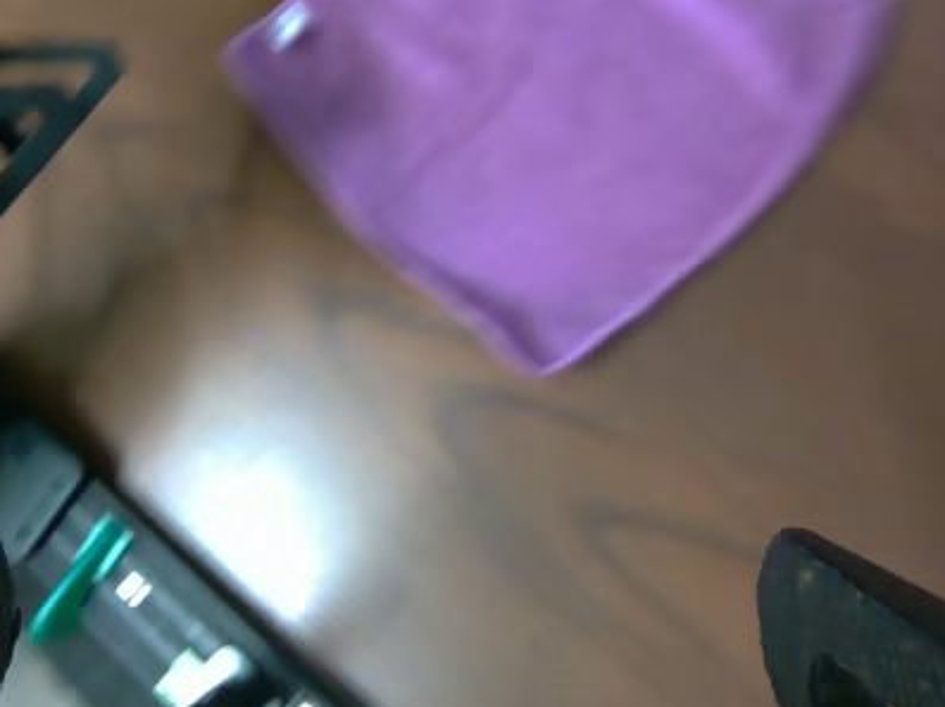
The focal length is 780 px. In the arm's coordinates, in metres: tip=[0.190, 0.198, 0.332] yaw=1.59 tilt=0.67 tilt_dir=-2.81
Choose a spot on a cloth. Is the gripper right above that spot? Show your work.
Cloth: pixel (548, 84)
Where the gripper would land: (525, 500)
Error right in the picture ≈ 0.022 m
Error up in the picture ≈ 0.239 m
Picture right, in the arm's axes = (cos(yaw), sin(yaw)) = (cos(1.59), sin(1.59)) = (-0.019, 1.000)
Picture up, in the arm's axes = (-sin(yaw), cos(yaw)) = (-1.000, -0.019)
Move = error right × picture right + error up × picture up = 0.022 × (-0.019, 1.000) + 0.239 × (-1.000, -0.019) = (-0.239, 0.017) m
Target = tip + move = (0.190, 0.198) + (-0.239, 0.017) = (-0.049, 0.215) m
Length of the move = √((-0.239)² + 0.017²) = 0.240 m
Lined up (within 0.02 m)? 0.240 ≥ 0.02, so no
